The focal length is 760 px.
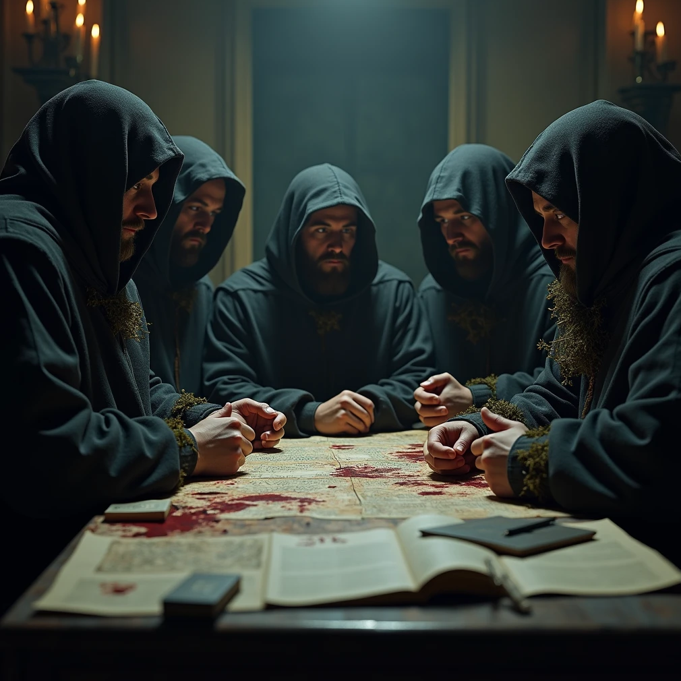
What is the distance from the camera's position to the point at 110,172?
7.58 ft

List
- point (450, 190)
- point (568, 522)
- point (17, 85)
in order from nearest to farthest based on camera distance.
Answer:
point (568, 522)
point (450, 190)
point (17, 85)

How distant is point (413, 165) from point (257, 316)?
260 centimetres

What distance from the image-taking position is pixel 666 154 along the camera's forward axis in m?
2.35

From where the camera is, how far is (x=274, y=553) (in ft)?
5.27

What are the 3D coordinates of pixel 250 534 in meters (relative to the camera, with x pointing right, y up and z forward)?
(-0.21, -0.45, 1.79)

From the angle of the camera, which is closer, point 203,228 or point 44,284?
point 44,284

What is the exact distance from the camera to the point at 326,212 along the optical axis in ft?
14.0

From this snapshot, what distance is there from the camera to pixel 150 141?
8.25 feet

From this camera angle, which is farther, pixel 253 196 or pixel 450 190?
pixel 253 196

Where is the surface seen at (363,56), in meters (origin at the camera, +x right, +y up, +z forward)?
(0.19, 2.26, 6.09)

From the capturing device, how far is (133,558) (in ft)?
5.28

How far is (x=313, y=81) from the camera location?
19.9 feet

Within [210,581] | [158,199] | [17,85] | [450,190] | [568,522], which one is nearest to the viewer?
[210,581]

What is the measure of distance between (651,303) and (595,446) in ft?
1.47

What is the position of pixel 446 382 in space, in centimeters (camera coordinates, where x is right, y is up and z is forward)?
(50, -20, 359)

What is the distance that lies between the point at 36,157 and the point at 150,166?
0.35m

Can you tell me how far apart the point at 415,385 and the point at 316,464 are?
1.23 metres

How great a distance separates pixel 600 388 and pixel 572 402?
1.72 ft

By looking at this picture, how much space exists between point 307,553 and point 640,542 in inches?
34.3

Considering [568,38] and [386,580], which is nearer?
[386,580]

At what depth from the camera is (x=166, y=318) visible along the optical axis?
13.0 feet

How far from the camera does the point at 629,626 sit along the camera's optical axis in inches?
50.8
